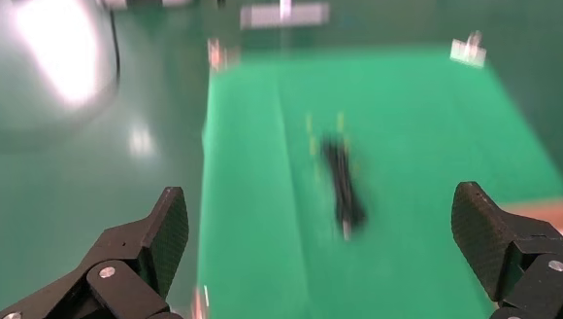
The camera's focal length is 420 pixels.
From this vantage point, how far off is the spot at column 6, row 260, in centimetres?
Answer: 59.1
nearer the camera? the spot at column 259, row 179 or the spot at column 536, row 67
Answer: spot at column 259, row 179
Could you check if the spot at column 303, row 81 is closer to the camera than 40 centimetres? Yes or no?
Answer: no
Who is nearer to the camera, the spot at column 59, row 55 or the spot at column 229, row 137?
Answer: spot at column 229, row 137
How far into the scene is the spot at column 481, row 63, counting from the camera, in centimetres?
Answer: 86.3
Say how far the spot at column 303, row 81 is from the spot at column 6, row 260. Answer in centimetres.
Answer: 56.3
